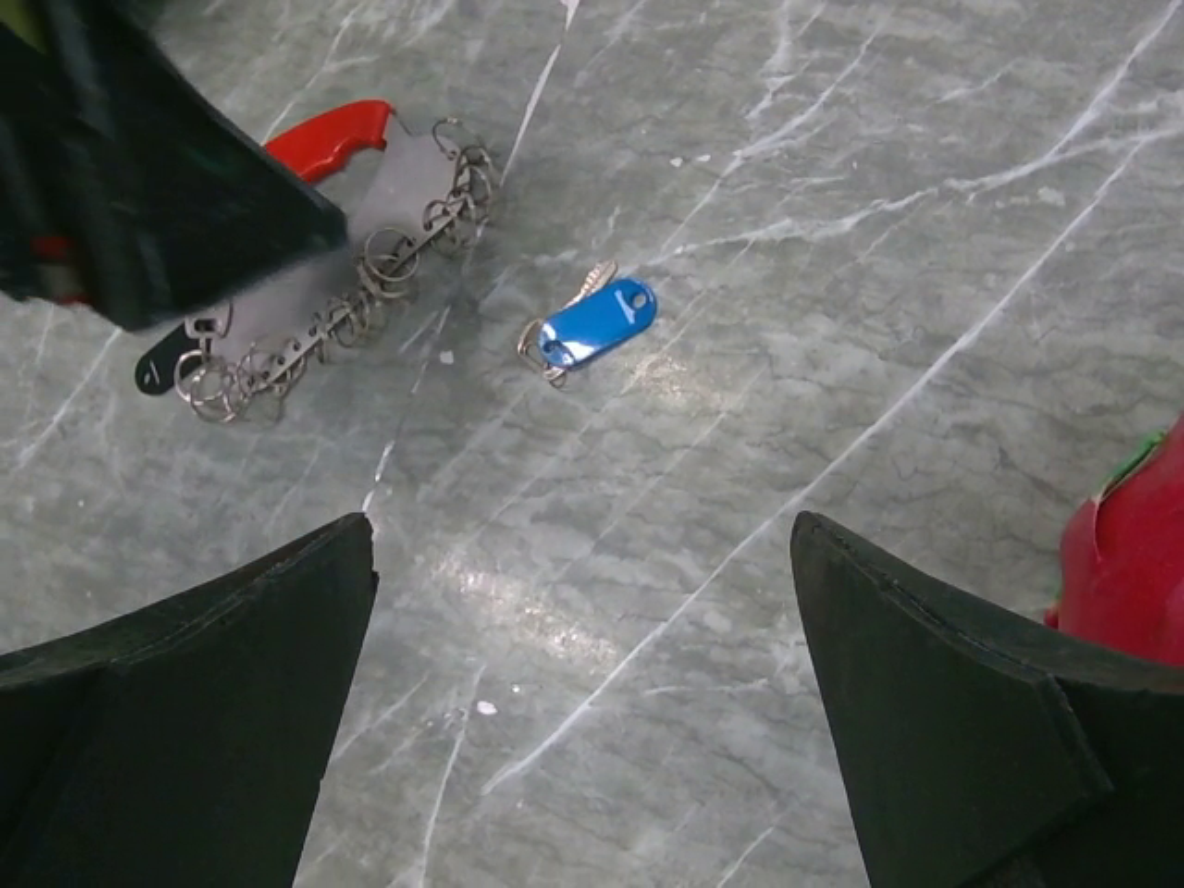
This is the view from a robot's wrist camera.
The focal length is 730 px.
If I poke the red curved clip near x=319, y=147 on its left side, will it slide toward the centre of the photo?
Yes.

Suppose wrapping paper unrolled sideways across the frame reached the red curved clip first and the blue key near x=589, y=328 second. Which edge, right or left, did it start at?
Left.

With y measured upward from the image's bottom edge, which of the red curved clip or the blue key near x=589, y=328 comes first when sorting by y ascending?
The blue key.

